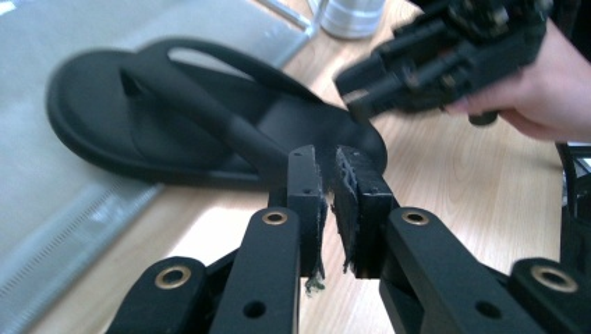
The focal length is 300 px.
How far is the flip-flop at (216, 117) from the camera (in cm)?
25.9
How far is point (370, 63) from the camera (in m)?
0.234
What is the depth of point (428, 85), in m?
0.198
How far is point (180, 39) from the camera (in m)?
0.245
